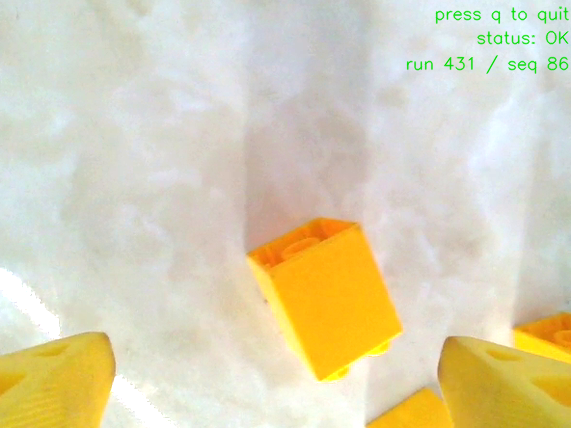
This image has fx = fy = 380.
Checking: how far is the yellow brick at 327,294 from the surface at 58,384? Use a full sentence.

The yellow brick at 327,294 and the surface at 58,384 sit about 70 mm from each other.

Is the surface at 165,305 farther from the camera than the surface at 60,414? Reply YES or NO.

YES

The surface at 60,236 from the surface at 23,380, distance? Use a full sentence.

The estimated distance from the surface at 23,380 to the surface at 60,236 is 63 mm.

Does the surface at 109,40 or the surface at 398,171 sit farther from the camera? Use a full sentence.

Depth comparison of the surface at 109,40 and the surface at 398,171: the farther is the surface at 398,171.

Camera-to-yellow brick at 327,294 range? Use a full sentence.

Along the camera's viewing axis, the yellow brick at 327,294 is 111 mm out.

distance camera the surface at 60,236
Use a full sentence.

In this image, the depth of the surface at 60,236 is roughly 119 mm.

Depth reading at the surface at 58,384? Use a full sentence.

The surface at 58,384 sits 70 mm from the camera.

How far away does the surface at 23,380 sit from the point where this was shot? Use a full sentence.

Looking through the camera, the surface at 23,380 is about 66 mm away.

